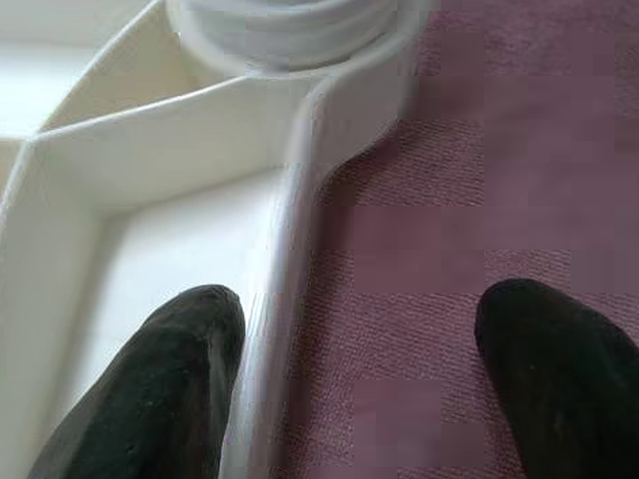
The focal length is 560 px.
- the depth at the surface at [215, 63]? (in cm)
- approx. 11.4 cm
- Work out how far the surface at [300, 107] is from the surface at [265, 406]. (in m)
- approx. 0.059 m
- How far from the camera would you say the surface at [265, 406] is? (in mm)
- approx. 104 mm
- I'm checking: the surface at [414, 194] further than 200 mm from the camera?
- no
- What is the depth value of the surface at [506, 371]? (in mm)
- approx. 86 mm
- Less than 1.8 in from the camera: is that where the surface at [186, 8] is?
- no
